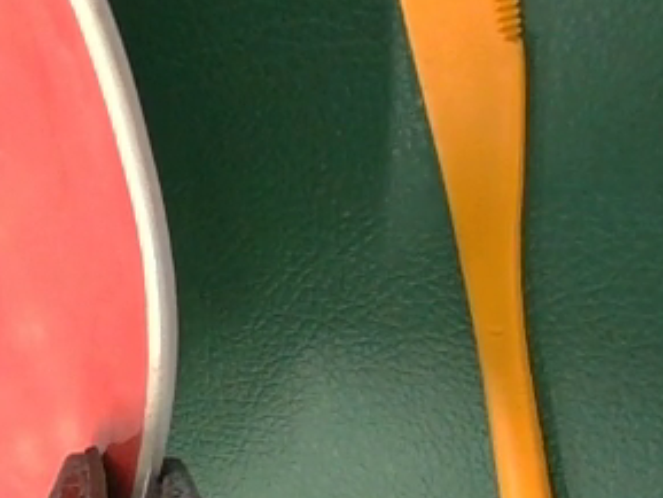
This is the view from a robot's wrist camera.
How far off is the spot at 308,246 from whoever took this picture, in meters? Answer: 0.163 meters
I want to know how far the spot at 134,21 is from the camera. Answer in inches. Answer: 6.2 inches
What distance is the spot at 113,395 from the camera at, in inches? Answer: 5.5 inches
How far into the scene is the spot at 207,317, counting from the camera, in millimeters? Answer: 174 millimeters
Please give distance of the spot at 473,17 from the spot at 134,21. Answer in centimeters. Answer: 5.2 centimeters
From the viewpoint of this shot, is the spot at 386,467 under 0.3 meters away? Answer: yes
